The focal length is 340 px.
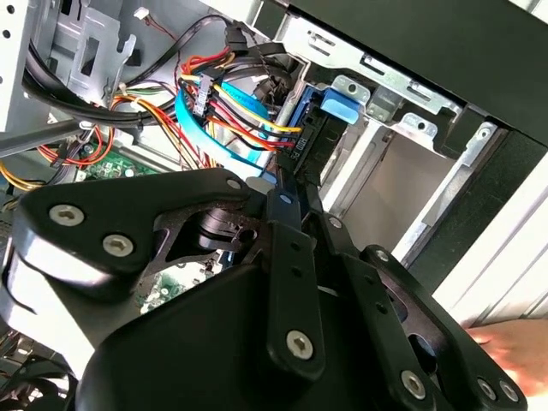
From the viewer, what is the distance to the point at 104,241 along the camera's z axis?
0.223 ft

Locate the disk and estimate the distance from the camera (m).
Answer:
[318,147], 0.164 m

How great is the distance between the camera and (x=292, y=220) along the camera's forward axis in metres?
0.11

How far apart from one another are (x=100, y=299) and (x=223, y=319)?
2.5 cm

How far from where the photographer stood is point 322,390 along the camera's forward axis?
0.211 feet

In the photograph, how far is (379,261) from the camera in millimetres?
116

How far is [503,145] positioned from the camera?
0.463 ft

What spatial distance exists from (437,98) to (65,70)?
0.30 m

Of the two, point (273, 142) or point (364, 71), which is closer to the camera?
point (364, 71)

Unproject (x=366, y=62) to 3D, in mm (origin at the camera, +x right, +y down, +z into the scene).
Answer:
(38, -57, 136)

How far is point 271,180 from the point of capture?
14.5cm

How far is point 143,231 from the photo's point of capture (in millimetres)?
75

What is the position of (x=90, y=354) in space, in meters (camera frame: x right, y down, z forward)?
(-0.033, 0.027, 0.061)

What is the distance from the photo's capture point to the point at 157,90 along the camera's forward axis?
0.29 m

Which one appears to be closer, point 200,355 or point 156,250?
point 200,355

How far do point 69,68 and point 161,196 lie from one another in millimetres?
277

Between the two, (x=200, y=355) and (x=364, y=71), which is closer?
(x=200, y=355)

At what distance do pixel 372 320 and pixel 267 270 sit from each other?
2.7 cm
